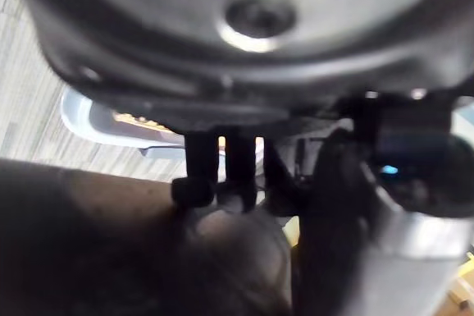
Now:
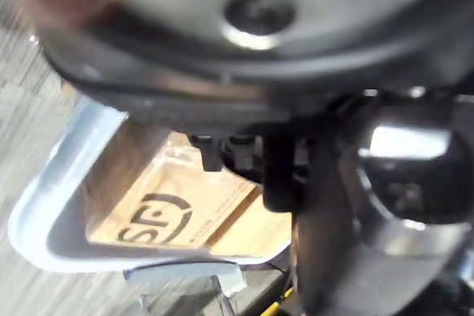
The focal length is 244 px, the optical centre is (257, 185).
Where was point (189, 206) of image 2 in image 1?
hidden
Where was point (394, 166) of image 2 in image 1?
moved
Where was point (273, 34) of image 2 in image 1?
moved
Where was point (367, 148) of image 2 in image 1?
moved
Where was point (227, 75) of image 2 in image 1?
moved
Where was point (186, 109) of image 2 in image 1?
on the gripper
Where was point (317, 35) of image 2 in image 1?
moved
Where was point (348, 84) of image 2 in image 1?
on the gripper
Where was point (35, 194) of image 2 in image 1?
hidden
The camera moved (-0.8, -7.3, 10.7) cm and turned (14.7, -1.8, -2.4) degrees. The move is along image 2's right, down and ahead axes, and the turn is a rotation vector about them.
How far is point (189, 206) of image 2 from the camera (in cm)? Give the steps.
Same point in image 1: hidden, so can't triangulate
Depth ≈ 27.0 cm
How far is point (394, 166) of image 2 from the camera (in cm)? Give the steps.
Same point in image 1: it moved, so can't triangulate
Depth ≈ 4.8 cm
